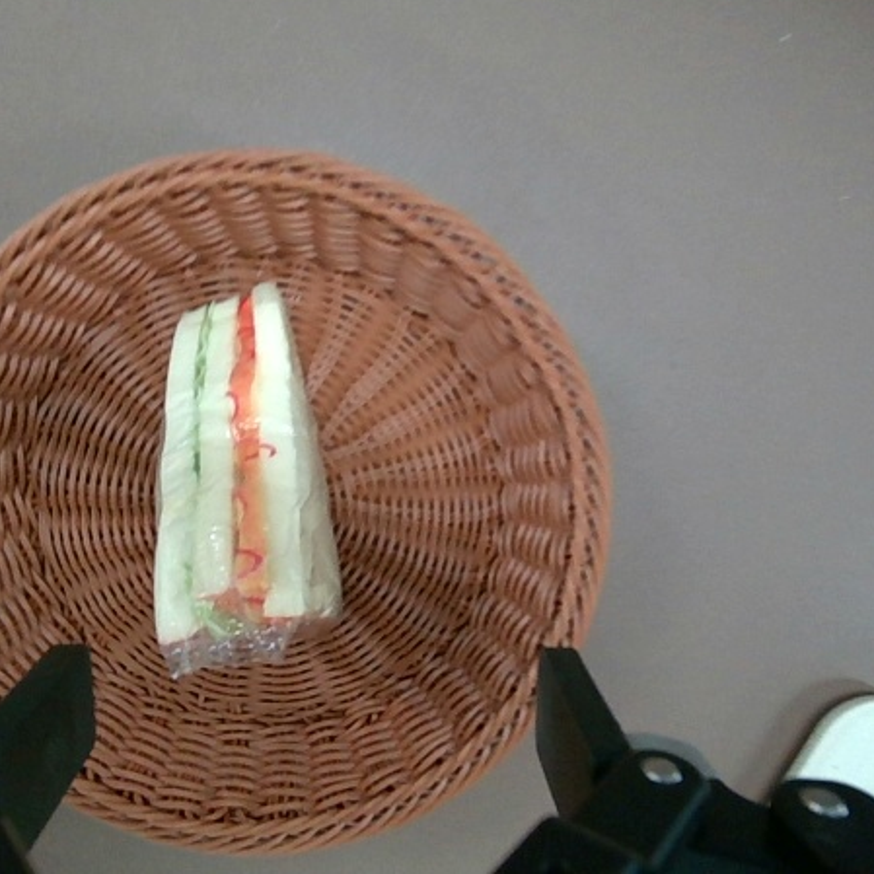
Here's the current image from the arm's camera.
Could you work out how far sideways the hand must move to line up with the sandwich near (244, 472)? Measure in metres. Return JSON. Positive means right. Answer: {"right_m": -0.033}
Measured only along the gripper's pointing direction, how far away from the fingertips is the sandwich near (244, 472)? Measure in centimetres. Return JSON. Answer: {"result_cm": 10.2}
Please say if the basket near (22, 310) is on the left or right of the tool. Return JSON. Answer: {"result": "left"}
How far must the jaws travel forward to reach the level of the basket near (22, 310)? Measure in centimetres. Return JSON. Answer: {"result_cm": 16.2}
